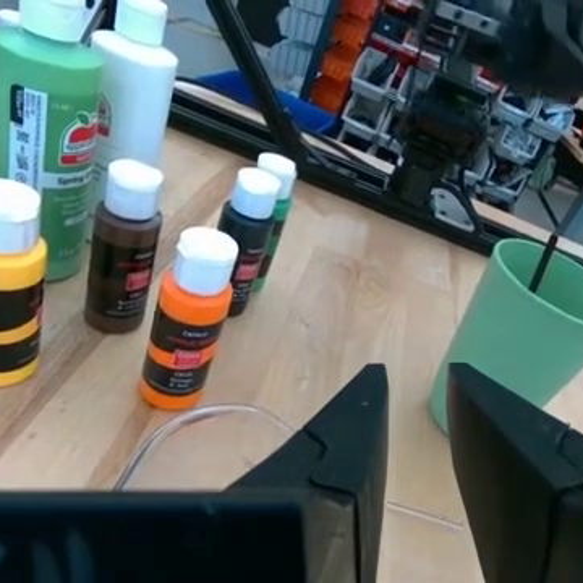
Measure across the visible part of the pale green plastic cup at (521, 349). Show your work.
Real size: about 6.9 cm
Edges: (461, 322), (574, 374)
Size in the image = sqrt((574 - 461)^2 + (374 - 322)^2) = 124 px
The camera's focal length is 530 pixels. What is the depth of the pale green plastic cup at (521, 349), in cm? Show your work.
Depth = focal length * real size / size in the image = 530 * 6.9 / 124 = 29.5 cm
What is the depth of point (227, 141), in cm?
57.1
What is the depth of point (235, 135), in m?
0.569
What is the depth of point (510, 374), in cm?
30.1
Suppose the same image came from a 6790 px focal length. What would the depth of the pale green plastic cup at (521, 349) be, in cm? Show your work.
Depth = focal length * real size / size in the image = 6790 * 6.9 / 124 = 377.8 cm
